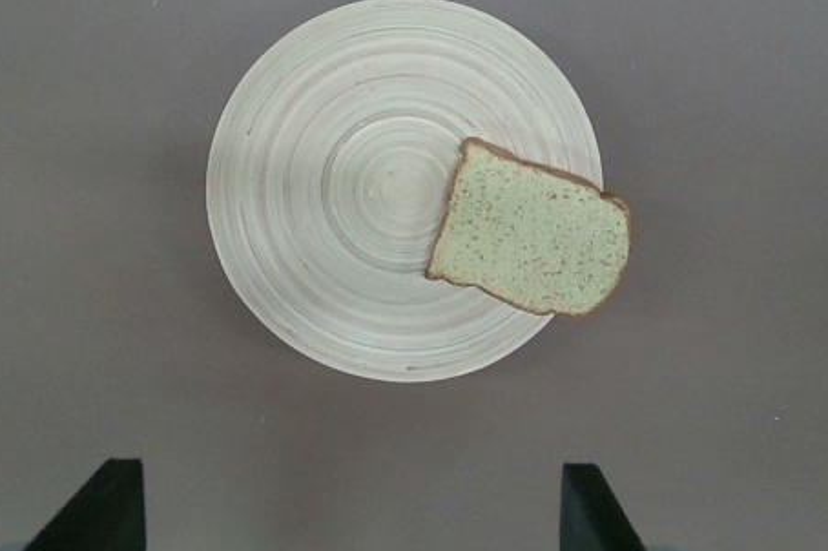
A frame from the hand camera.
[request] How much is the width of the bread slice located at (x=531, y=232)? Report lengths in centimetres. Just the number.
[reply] 13.8
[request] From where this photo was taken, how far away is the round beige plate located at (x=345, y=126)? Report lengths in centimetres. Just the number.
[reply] 54.9
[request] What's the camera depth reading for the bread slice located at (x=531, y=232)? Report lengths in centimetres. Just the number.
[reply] 53.4
